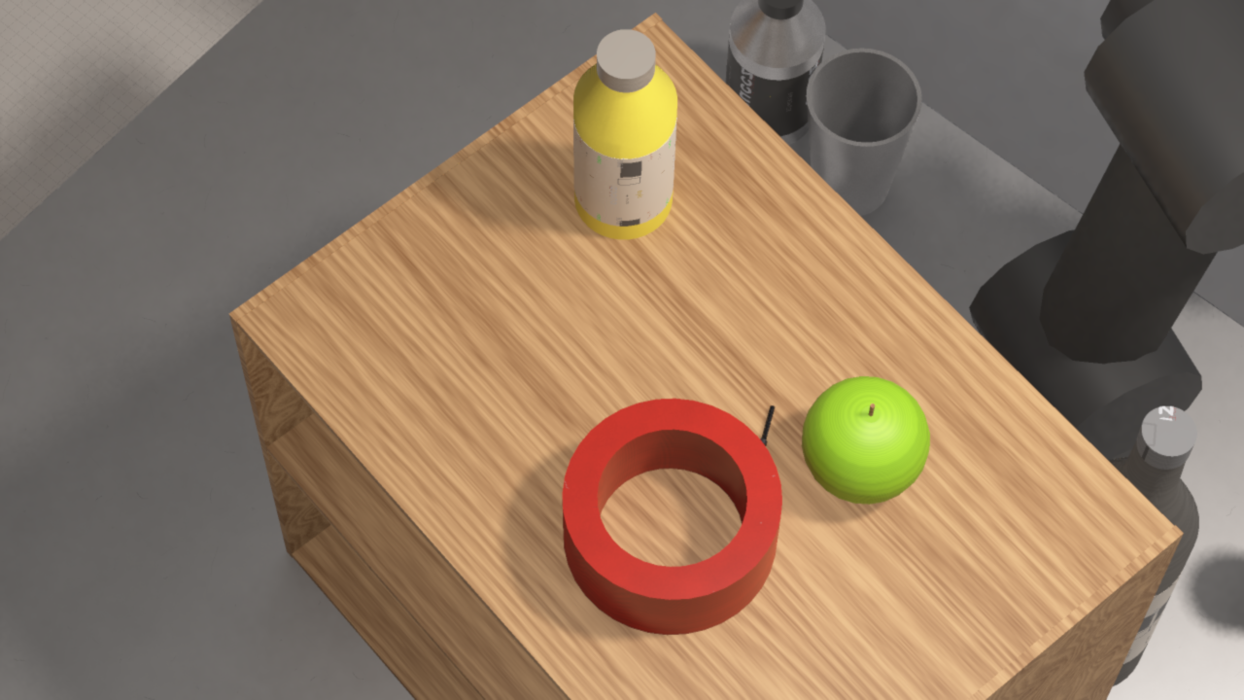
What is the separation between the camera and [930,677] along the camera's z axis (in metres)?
1.452

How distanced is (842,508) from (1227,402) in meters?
0.490

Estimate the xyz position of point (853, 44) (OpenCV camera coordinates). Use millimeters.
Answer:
(179, -236, 2205)

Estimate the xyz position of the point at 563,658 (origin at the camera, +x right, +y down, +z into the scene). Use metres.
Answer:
(-0.030, 0.157, 1.454)

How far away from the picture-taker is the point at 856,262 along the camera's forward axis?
5.122 feet

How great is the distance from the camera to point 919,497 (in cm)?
149.7

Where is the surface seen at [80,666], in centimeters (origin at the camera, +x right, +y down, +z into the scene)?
(-34.1, 19.9, 179.6)

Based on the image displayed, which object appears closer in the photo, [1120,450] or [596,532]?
[596,532]

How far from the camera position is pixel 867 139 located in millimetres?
1954

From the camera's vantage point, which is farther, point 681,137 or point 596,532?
point 681,137

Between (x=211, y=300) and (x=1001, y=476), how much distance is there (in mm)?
637

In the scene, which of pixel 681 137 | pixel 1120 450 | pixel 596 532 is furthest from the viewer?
pixel 1120 450

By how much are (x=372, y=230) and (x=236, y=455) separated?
0.345m

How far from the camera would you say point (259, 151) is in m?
1.970

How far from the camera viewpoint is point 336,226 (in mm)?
1943

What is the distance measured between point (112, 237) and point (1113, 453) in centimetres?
68.8

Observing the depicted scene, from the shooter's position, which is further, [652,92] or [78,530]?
[78,530]

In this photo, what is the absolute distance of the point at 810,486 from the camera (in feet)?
4.920

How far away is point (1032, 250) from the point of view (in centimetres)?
171.7

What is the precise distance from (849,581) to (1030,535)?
99mm

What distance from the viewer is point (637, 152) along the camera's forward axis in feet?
4.873

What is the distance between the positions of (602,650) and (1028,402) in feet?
0.880

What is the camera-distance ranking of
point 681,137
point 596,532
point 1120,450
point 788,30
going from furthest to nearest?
point 788,30 > point 1120,450 > point 681,137 > point 596,532
